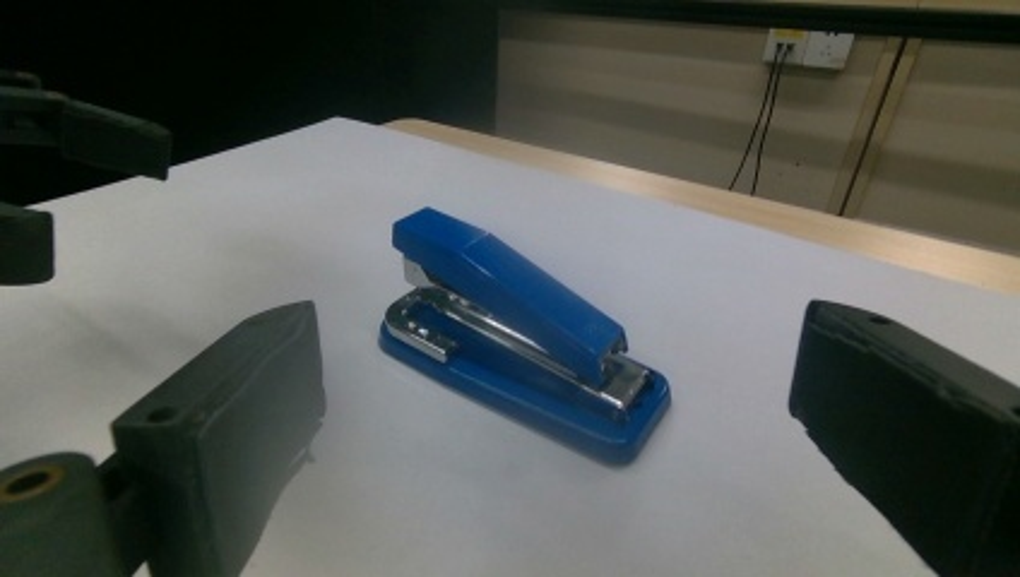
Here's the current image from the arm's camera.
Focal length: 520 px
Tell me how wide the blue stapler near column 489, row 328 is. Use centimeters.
roughly 6.0 centimeters
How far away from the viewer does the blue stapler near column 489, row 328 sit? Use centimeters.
roughly 22.4 centimeters
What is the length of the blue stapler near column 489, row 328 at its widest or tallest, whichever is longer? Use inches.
roughly 5.1 inches
